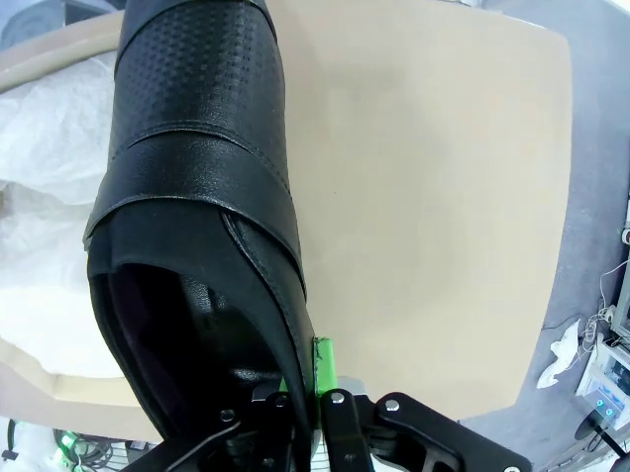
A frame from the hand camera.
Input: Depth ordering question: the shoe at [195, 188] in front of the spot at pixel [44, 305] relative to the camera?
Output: yes
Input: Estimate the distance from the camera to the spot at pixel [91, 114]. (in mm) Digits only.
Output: 250
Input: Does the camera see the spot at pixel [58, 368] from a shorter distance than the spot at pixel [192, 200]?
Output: no
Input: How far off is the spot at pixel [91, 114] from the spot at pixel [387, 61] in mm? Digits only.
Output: 292
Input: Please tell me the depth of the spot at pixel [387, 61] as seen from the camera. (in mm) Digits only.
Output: 345
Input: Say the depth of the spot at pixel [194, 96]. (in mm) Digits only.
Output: 99
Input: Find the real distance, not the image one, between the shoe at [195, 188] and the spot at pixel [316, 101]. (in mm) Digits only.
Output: 297
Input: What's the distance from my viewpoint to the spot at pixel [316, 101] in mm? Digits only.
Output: 352
